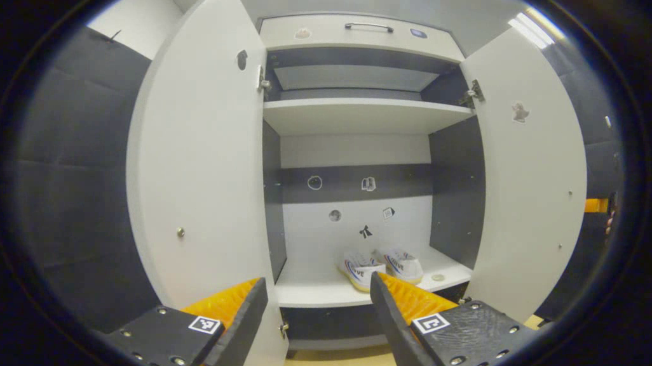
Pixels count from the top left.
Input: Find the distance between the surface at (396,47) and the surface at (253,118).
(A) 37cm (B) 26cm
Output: A
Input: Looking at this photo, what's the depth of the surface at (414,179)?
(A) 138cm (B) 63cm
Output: B
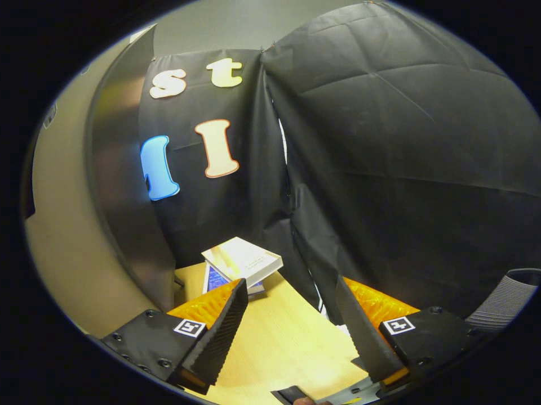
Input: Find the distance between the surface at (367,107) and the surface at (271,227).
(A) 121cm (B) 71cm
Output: B
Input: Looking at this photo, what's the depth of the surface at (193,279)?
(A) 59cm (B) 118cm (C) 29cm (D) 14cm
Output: A
